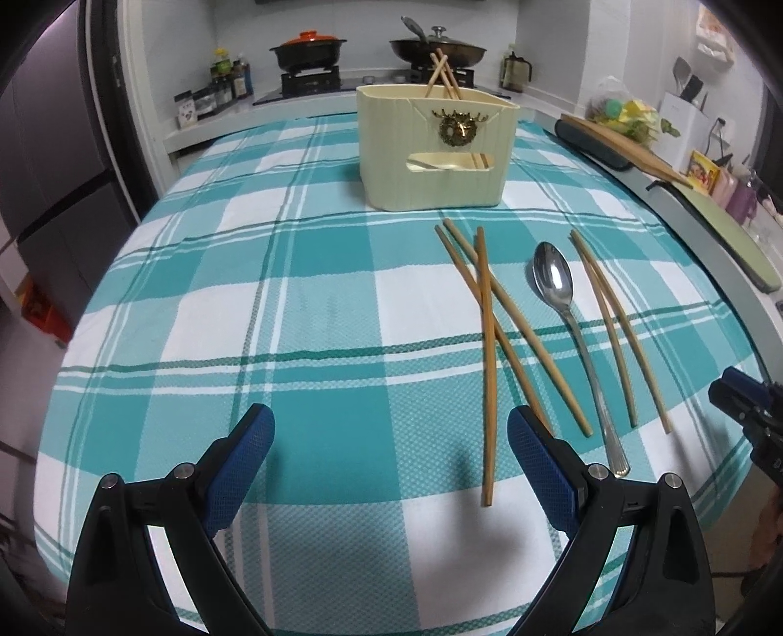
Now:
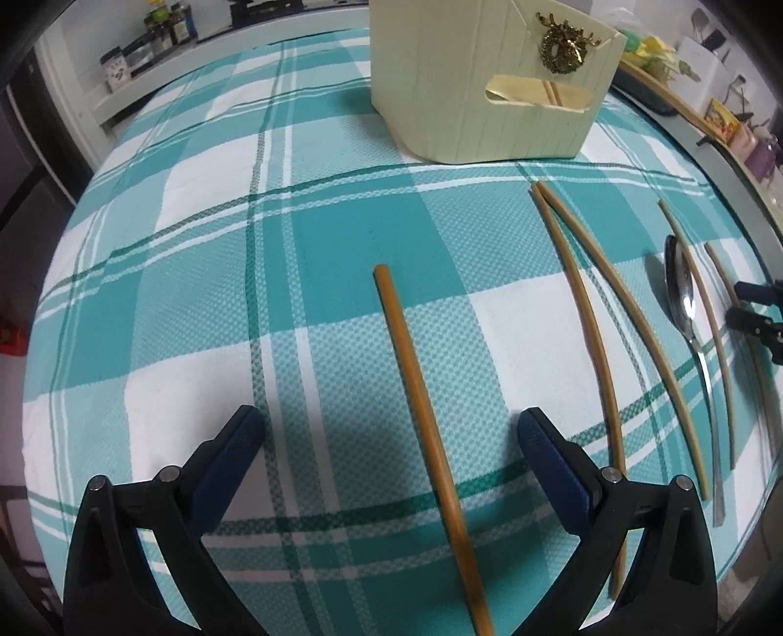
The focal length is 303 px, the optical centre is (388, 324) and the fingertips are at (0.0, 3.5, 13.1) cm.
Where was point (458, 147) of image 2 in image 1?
[396, 201]
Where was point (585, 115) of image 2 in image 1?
[491, 173]
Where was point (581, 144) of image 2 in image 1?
[498, 195]
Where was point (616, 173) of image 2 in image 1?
[531, 215]
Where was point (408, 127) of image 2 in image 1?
[370, 189]
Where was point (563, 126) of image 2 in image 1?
[474, 182]
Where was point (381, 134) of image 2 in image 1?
[359, 194]
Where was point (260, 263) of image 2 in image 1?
[273, 251]
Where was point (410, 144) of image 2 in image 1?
[371, 199]
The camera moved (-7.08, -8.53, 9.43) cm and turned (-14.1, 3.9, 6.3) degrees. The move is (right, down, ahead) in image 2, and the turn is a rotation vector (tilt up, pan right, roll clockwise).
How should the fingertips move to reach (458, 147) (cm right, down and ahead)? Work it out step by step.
In image 1: (396, 201)
Lens distortion: too large to triangulate
Estimated depth ≈ 15.8 cm
Right of the camera ≈ 4.2 cm
Down from the camera ≈ -10.7 cm
From the fingertips = (right, down, depth) − fingertips = (4.2, -10.7, 15.8) − (0.0, 3.5, 13.1) = (4.2, -14.2, 2.7) cm
Would closing now pinch that exact spot? no
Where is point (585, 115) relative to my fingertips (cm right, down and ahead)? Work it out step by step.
In image 1: (491, 173)
Lens distortion: too large to triangulate
Estimated depth ≈ 14.4 cm
Right of the camera ≈ 14.2 cm
Down from the camera ≈ -15.1 cm
From the fingertips = (right, down, depth) − fingertips = (14.2, -15.1, 14.4) − (0.0, 3.5, 13.1) = (14.2, -18.6, 1.3) cm
Would closing now pinch that exact spot? no
